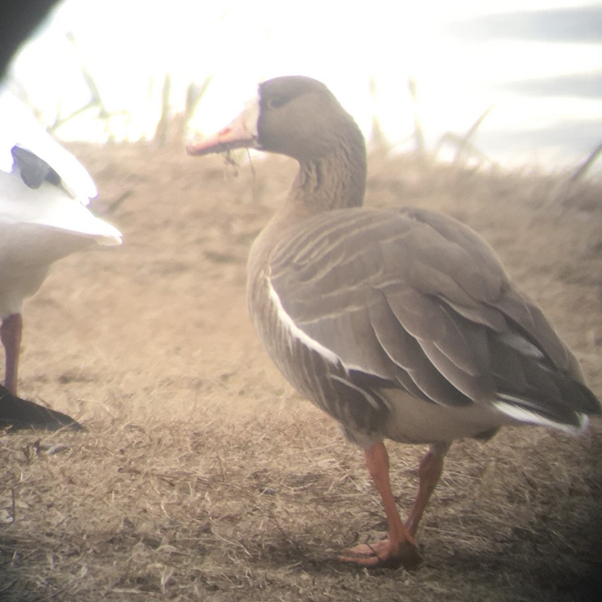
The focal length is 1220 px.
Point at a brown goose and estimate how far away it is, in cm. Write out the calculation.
Location: (391, 311)
Opposite edges: (252, 104), (483, 439)
Apparent span = sqrt((483 - 252)^2 + (439 - 104)^2) = 407 px
Actual span ≈ 33.0 cm
Depth = focal length * actual span / apparent span = 1220 * 33.0 / 407 = 98.9 cm
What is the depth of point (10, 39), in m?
1.09
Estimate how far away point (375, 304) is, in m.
0.97
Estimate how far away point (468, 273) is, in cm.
98.1
